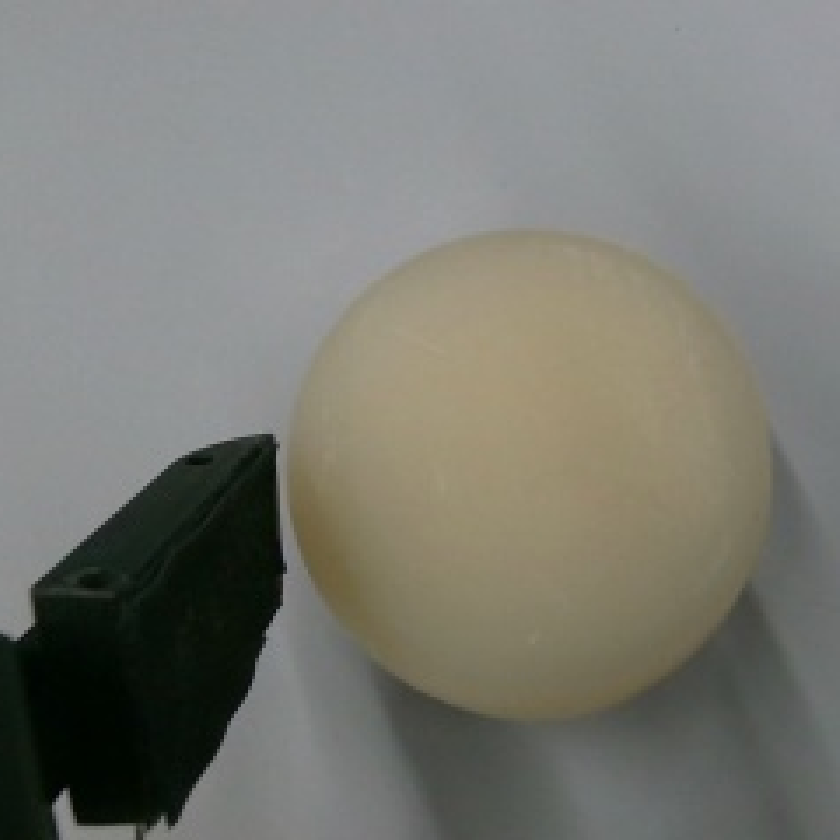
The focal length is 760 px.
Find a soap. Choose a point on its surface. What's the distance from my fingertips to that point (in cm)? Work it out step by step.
Where the fingertips would meet: pixel (552, 463), depth: about 11.2 cm
Soap: pixel (530, 470), depth: about 9.9 cm
Forward = object depth - fingertip depth = 9.9 - 11.2 = -1.3 cm
Right of the fingertips: about -0.4 cm
Down from the fingertips: about 0.0 cm
Total distance = sqrt(forward^2 + right^2 + down^2) = sqrt((-1.3)^2 + (-0.4)^2 + 0.0^2) = 1.4 cm
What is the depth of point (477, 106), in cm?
15.3
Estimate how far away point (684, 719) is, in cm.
11.9
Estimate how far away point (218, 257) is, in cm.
14.6
